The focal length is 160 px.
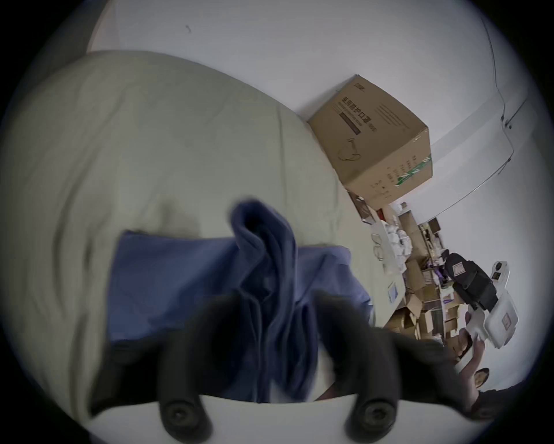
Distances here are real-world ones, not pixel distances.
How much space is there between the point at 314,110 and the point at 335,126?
0.252m

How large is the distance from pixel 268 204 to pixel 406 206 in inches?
108.31

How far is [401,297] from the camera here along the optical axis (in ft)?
2.108

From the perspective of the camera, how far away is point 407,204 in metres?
2.097

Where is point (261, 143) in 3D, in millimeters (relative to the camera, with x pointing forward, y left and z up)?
(409, 41, 214)

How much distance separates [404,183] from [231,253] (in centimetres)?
101.3

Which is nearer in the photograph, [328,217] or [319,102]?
[328,217]

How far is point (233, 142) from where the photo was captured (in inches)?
13.05

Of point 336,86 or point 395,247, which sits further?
point 336,86

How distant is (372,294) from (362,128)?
2.450 feet

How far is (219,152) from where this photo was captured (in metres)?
0.289

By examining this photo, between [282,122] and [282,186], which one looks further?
[282,122]

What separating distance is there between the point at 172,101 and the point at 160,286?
403 millimetres

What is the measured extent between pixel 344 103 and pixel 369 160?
44.4 centimetres

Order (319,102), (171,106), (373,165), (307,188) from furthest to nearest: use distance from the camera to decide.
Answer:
(319,102), (373,165), (307,188), (171,106)

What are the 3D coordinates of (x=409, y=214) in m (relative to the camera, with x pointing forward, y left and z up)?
(1.355, -1.380, 0.085)

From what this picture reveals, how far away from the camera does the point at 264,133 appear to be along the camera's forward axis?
0.451 m

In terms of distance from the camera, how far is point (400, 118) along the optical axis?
504 mm

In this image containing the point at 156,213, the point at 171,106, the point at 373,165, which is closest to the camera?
the point at 156,213

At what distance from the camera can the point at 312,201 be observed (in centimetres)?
42.8

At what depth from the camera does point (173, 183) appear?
20.0 cm

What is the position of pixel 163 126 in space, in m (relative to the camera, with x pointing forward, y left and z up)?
(0.225, 0.213, 0.180)

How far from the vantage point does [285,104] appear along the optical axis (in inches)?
33.51
